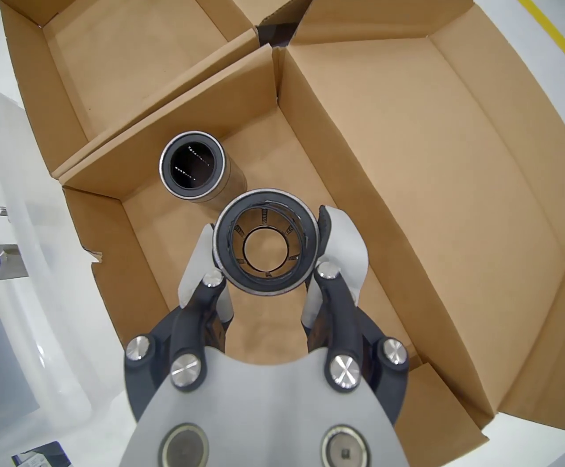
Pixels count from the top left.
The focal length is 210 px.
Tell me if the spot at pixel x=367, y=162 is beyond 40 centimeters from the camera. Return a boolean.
false
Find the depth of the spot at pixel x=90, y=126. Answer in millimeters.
233
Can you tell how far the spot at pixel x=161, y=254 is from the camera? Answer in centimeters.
22.3
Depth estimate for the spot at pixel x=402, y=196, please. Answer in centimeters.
14.9
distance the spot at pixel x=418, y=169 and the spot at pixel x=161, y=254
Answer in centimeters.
25.2
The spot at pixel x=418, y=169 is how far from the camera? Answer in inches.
6.3
